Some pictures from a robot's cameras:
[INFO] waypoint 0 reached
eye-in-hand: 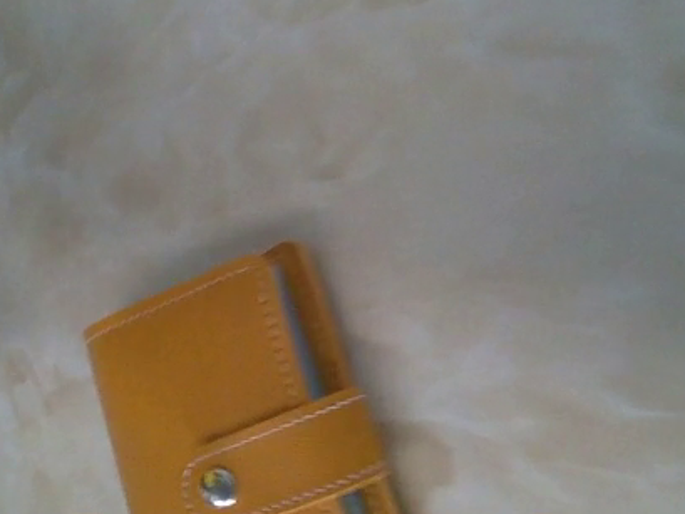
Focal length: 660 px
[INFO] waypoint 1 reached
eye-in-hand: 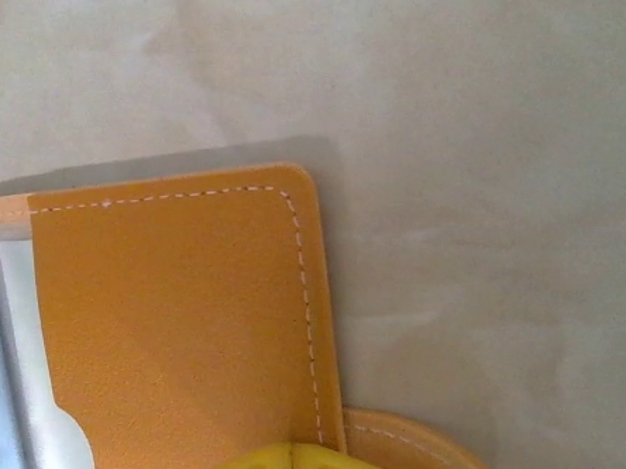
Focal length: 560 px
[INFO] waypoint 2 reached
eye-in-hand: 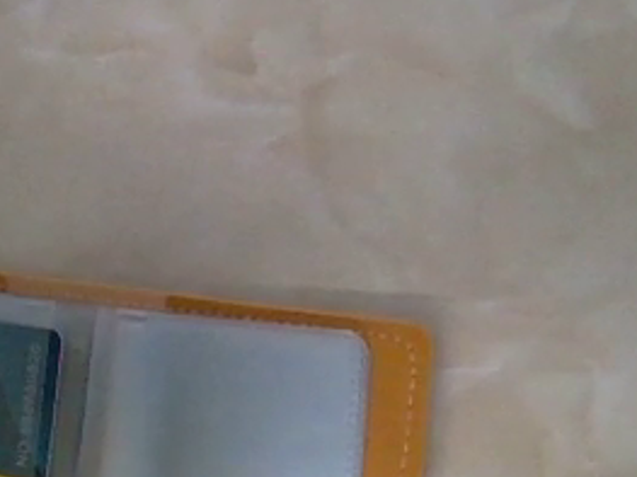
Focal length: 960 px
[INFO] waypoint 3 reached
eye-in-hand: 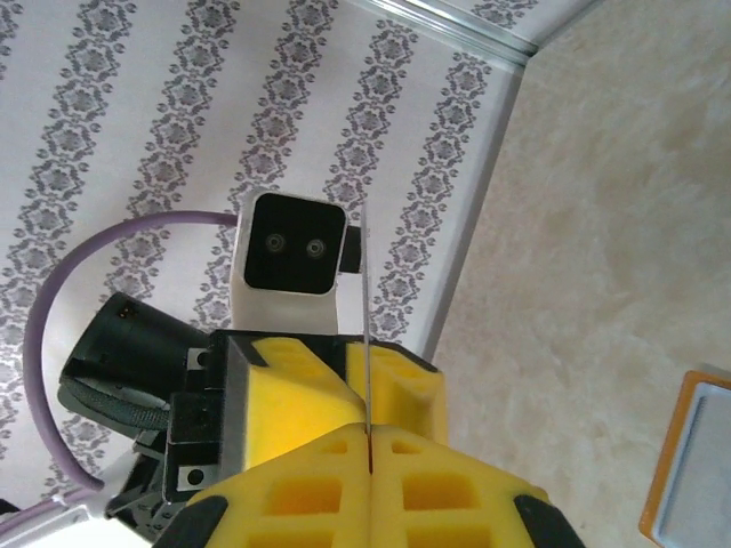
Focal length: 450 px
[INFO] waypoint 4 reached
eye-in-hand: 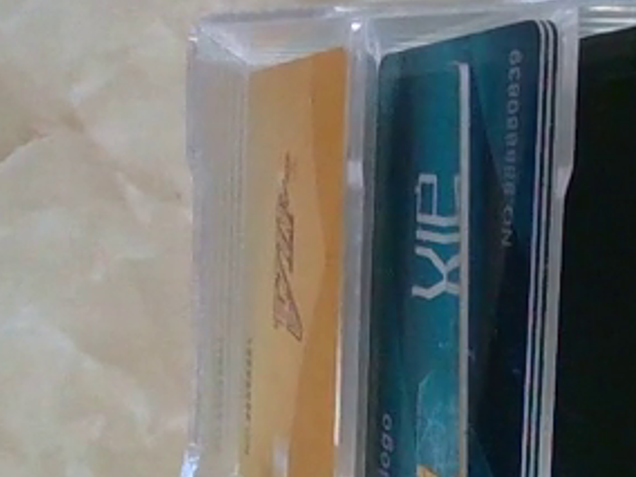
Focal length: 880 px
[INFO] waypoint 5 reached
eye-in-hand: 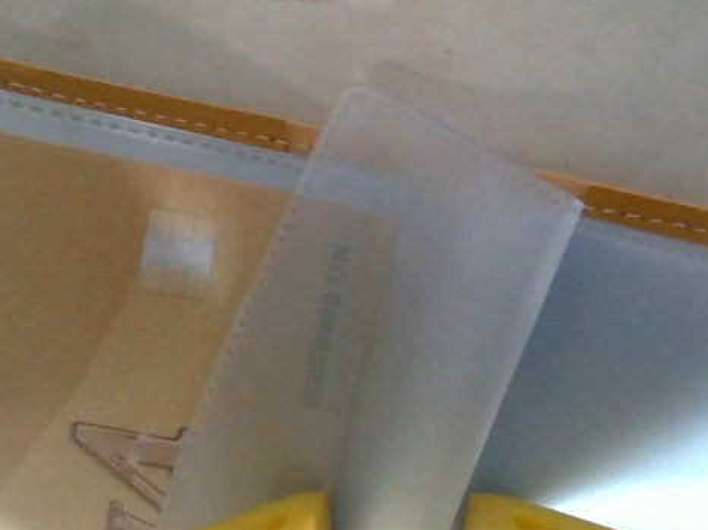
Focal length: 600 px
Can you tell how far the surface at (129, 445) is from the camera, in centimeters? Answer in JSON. {"estimate_cm": 9.0}
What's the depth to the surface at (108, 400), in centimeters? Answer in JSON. {"estimate_cm": 9.1}
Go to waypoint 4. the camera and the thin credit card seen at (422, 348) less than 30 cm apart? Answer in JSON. {"estimate": true}
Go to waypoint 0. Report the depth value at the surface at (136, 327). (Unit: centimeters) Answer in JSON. {"estimate_cm": 17.3}
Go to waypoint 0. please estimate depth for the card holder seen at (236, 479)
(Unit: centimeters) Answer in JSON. {"estimate_cm": 15.0}
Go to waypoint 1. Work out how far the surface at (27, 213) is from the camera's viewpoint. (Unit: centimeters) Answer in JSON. {"estimate_cm": 10.4}
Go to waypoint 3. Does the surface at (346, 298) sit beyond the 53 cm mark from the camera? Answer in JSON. {"estimate": true}
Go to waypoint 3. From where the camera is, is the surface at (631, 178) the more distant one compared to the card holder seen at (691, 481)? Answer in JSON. {"estimate": true}
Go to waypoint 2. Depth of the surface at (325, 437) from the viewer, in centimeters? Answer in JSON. {"estimate_cm": 18.8}
